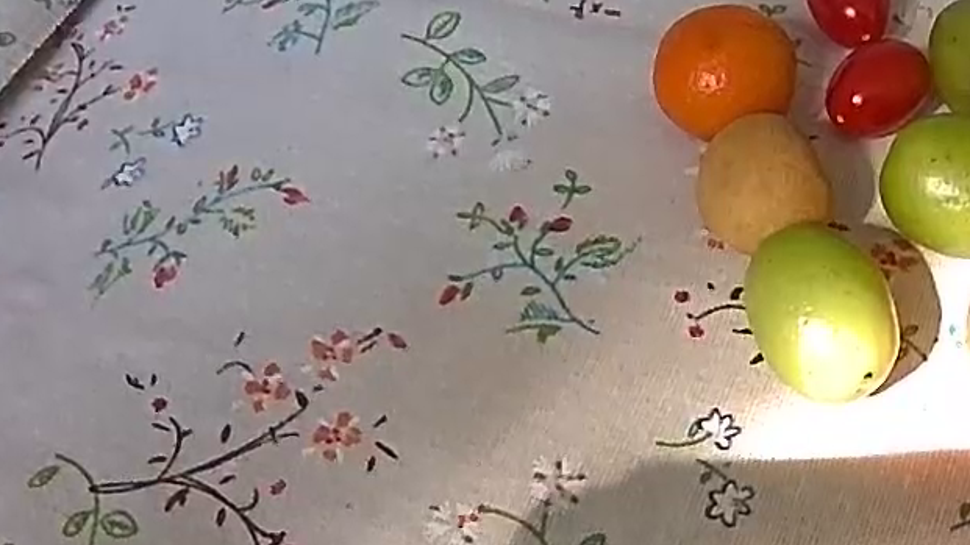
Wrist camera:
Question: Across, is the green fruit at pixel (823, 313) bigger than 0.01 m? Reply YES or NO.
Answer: YES.

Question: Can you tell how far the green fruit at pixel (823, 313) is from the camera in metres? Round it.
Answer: 0.21 m.

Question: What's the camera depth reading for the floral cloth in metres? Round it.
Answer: 0.26 m.

